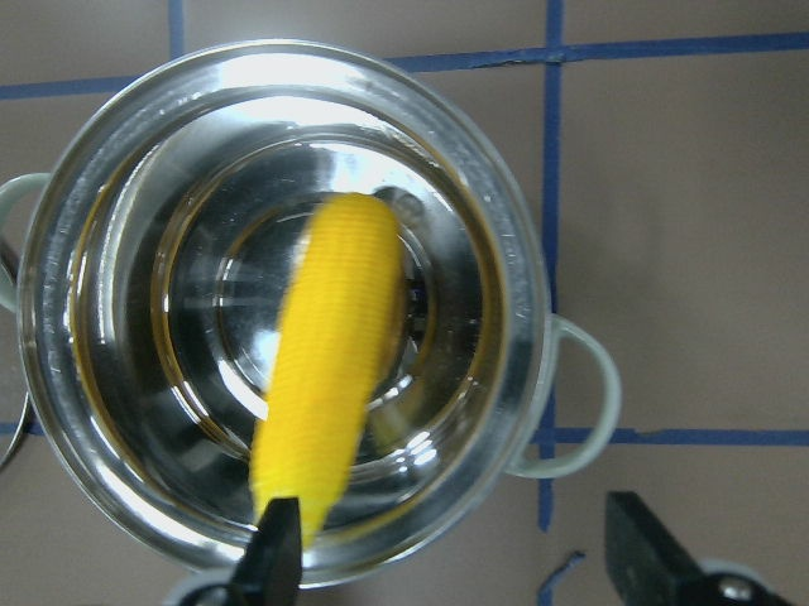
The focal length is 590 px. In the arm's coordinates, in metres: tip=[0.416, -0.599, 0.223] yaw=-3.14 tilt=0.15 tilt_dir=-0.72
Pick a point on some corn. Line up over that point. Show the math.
Corn: pixel (341, 308)
Where the gripper would land: (462, 434)
Gap right in the picture ≈ -0.050 m
Gap up in the picture ≈ 0.057 m
Picture right, in the arm's axes = (cos(yaw), sin(yaw)) = (cos(-3.14), sin(-3.14)) = (-1.000, -0.002)
Picture up, in the arm's axes = (-sin(yaw), cos(yaw)) = (0.002, -1.000)
Move = gap right × picture right + gap up × picture up = -0.050 × (-1.000, -0.002) + 0.057 × (0.002, -1.000) = (0.050, -0.057) m
Goal = tip + move = (0.416, -0.599) + (0.050, -0.057) = (0.466, -0.656) m
Length of the move = √(0.050² + (-0.057)²) = 0.076 m
Lined up already (within 0.02 m)? 0.076 ≥ 0.02, so no
